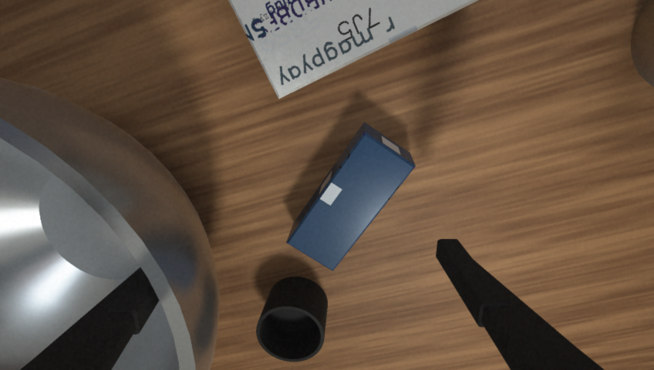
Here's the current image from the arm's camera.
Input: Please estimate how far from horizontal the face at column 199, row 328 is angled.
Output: About 89 degrees.
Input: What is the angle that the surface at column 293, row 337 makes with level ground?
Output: About 89 degrees.
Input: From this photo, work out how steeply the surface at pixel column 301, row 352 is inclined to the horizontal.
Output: About 89 degrees.
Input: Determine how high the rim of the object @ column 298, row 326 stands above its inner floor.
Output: About 2 centimeters.
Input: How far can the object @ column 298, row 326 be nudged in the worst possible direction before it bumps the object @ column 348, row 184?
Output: About 2 centimeters.
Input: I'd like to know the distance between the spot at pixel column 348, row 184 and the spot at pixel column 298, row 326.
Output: About 9 centimeters.
